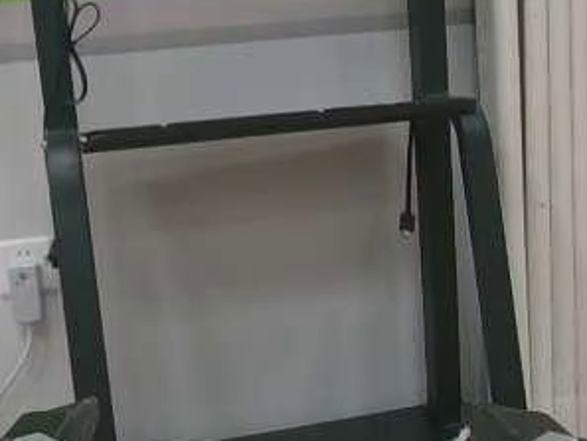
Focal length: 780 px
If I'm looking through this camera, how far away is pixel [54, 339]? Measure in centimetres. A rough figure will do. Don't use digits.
One hundred seventeen centimetres.
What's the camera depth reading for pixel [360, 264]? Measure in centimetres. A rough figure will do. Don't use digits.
One hundred twenty-seven centimetres.
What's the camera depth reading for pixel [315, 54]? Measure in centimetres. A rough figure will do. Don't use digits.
One hundred twenty centimetres.
